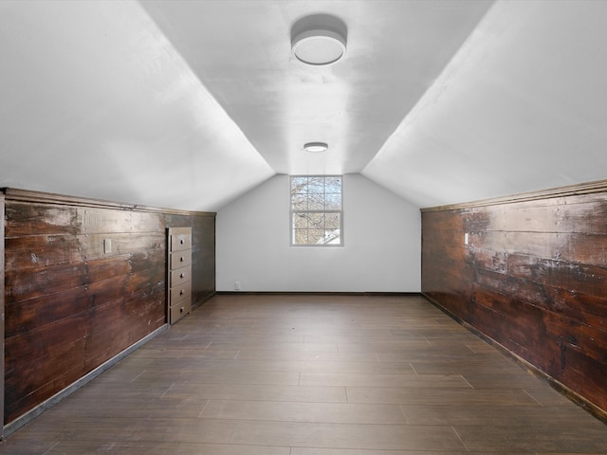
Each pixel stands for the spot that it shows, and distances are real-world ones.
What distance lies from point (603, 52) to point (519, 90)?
0.42 metres

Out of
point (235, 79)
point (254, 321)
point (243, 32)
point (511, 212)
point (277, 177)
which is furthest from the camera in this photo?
point (277, 177)

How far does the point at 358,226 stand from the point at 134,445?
4276 mm

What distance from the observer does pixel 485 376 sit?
2.59 metres

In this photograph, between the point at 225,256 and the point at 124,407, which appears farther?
the point at 225,256

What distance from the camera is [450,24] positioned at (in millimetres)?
1353

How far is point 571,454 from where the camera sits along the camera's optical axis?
1.73 metres

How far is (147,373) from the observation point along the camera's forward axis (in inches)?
105

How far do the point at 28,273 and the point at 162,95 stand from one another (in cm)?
132

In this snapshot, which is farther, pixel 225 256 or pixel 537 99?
pixel 225 256

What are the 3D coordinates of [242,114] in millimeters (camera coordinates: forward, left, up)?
(2455, 443, 821)

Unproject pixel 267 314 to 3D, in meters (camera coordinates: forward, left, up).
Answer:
(4.39, 0.46, -1.12)

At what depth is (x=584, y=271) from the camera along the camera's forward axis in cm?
213

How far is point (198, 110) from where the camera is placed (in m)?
2.17

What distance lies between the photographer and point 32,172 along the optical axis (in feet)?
5.91

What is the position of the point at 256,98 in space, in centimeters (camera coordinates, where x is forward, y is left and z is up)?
(214, 30, 82)

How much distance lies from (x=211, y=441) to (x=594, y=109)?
245 centimetres

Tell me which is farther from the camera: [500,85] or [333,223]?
[333,223]

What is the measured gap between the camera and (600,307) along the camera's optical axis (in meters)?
2.01

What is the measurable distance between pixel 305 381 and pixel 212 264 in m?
3.30

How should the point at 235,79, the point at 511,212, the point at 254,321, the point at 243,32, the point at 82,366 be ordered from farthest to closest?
the point at 254,321 > the point at 511,212 > the point at 82,366 > the point at 235,79 > the point at 243,32

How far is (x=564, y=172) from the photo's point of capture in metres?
2.05

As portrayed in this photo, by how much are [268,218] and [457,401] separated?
154 inches
